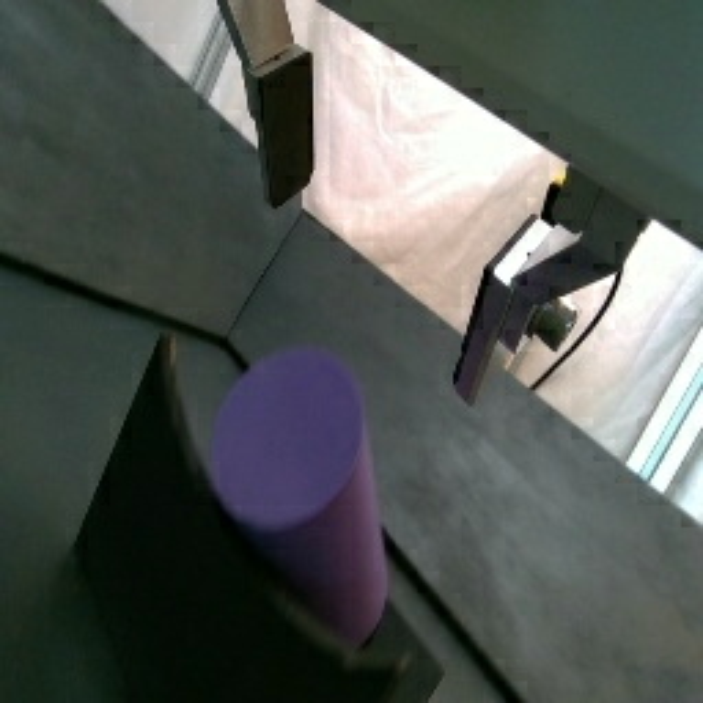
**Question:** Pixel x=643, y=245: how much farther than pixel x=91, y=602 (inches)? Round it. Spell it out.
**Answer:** thirteen inches

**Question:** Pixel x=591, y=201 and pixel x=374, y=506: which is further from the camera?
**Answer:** pixel x=374, y=506

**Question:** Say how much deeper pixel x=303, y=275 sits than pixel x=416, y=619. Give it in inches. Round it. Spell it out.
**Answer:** nine inches

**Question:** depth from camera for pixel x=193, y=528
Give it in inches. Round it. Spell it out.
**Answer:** five inches

